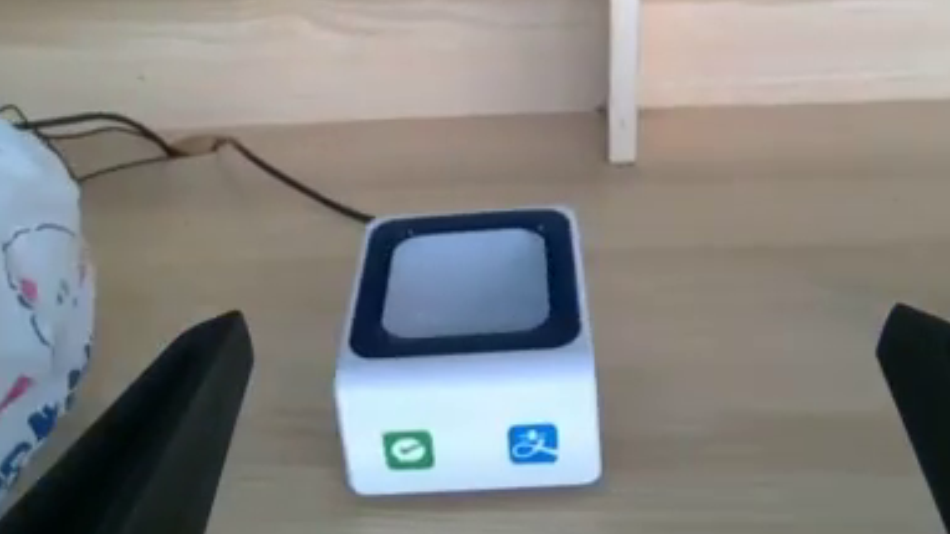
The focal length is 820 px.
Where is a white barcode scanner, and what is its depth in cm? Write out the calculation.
Position in the image: (471, 356)
Edge pixels: (336, 361), (592, 344)
Size in the image = sqrt((592 - 336)^2 + (361 - 344)^2) = 257 px
Physical size ≈ 9.1 cm
Depth = focal length * physical size / size in the image = 820 * 9.1 / 257 = 29.0 cm
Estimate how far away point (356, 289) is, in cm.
32.2
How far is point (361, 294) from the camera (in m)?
0.32
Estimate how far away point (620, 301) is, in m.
0.42
